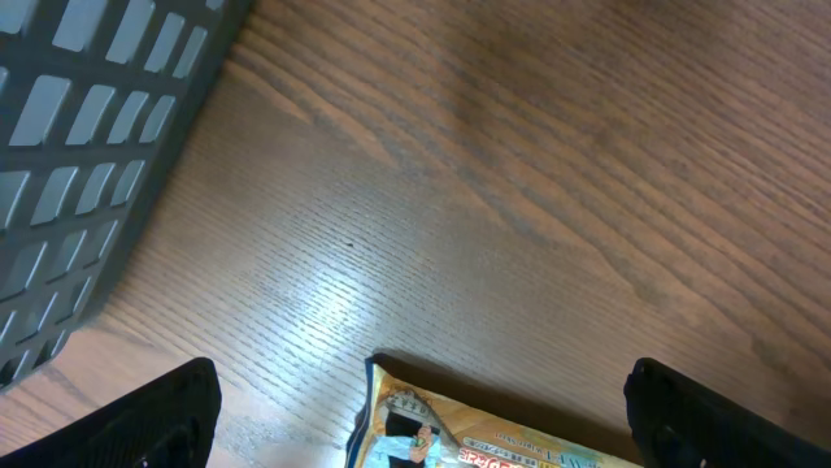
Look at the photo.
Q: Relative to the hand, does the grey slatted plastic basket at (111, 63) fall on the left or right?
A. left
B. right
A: A.
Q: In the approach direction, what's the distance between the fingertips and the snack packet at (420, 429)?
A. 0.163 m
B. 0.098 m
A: B.
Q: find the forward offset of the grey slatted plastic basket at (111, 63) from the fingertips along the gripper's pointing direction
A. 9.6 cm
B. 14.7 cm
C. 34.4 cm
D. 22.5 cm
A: A.
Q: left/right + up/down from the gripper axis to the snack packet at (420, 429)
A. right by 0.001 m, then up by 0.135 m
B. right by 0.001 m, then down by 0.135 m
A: B.
